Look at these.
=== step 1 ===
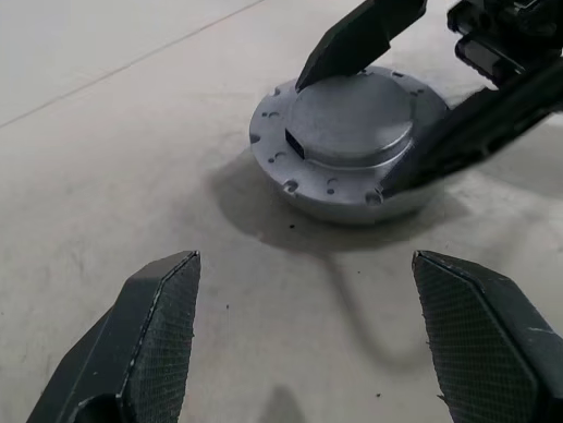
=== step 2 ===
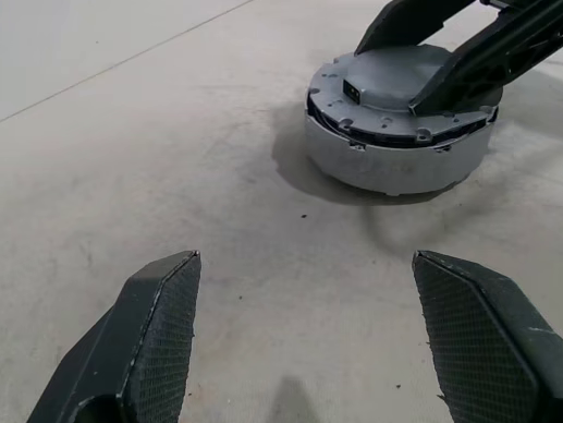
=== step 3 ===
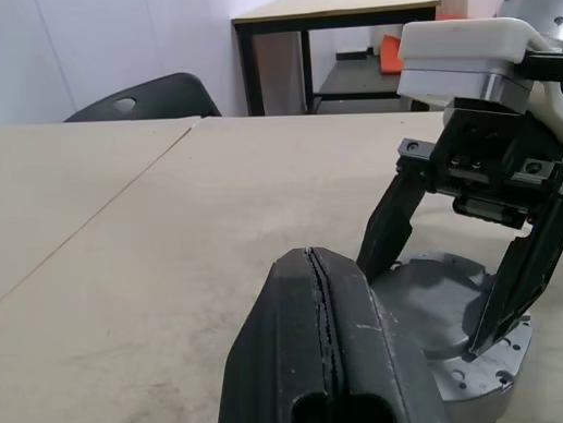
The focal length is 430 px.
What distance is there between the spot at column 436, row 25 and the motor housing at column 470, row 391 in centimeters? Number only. 13.6
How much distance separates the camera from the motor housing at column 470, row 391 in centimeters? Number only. 15.9
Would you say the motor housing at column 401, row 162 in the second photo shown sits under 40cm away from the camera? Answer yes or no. Yes
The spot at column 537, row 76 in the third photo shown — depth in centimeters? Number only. 15.0
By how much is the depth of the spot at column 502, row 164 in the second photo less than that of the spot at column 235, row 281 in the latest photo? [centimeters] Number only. 6.7
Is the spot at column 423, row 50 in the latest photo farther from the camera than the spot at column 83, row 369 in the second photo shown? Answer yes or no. Yes
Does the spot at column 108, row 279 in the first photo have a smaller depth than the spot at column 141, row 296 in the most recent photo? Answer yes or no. Yes
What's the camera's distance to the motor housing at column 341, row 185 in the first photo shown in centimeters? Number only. 17.4
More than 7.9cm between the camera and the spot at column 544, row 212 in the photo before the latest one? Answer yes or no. Yes
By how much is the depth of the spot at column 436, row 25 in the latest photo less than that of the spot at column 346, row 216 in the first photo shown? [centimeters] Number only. 2.6
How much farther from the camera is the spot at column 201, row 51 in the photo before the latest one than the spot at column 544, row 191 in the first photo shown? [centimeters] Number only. 13.8
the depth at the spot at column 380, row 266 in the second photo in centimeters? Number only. 17.2
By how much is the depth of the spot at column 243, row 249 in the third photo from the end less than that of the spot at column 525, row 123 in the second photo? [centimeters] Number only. 5.0
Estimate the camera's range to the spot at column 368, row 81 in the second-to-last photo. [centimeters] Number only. 20.4
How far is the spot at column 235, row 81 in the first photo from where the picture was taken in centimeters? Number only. 31.5
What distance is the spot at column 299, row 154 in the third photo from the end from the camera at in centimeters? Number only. 18.7
